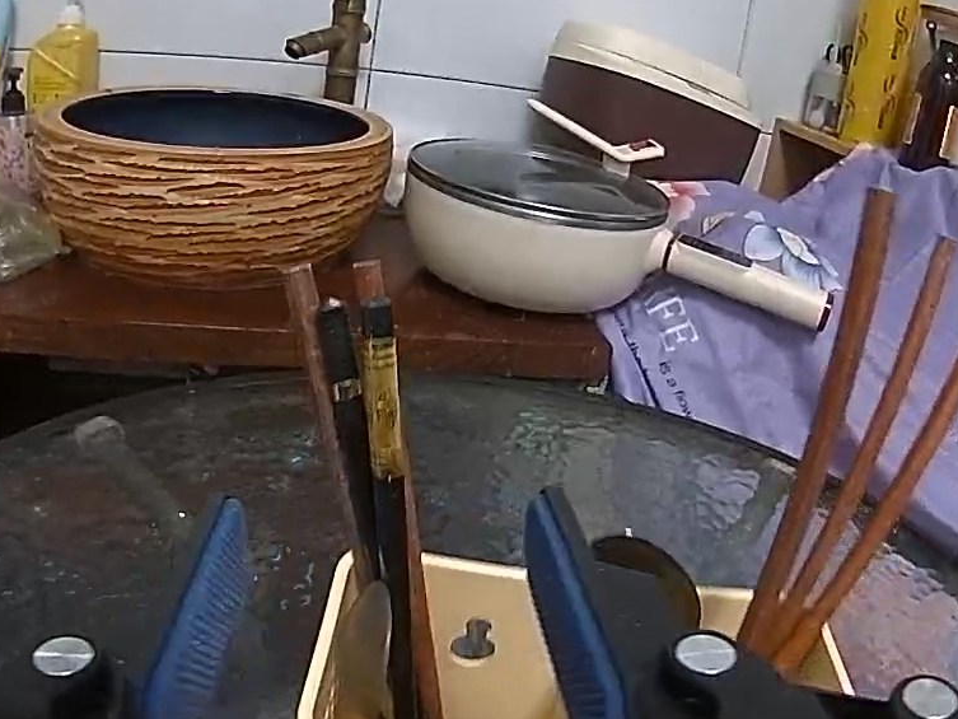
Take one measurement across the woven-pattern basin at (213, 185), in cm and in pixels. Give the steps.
Real size ≈ 34.4 cm
Edges: (35, 175), (379, 201)
Size in pixels = √((379 - 35)² + (201 - 175)²) = 345 px
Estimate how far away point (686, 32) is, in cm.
111.2
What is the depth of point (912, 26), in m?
0.950
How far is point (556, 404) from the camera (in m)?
0.628
